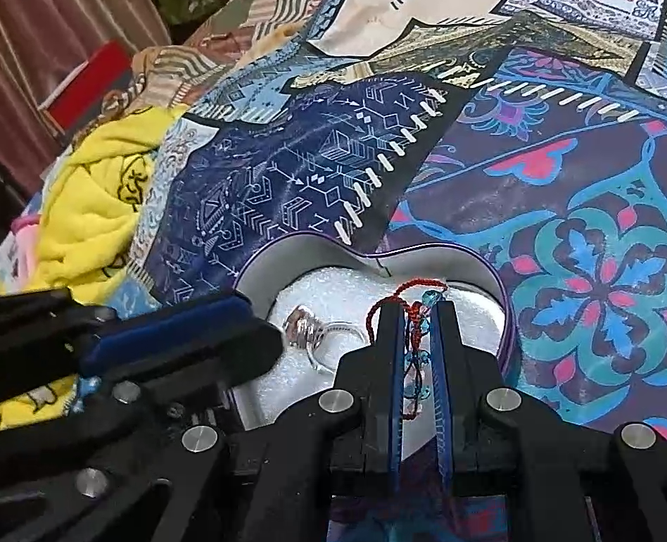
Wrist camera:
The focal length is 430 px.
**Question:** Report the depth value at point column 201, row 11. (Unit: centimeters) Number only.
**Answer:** 130.4

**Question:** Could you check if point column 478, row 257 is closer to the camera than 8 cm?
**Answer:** no

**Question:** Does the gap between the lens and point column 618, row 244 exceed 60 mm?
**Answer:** yes

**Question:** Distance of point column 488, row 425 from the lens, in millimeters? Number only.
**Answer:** 74

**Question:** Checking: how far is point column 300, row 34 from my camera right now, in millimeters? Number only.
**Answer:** 427

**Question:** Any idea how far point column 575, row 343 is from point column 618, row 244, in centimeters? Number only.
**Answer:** 4.0

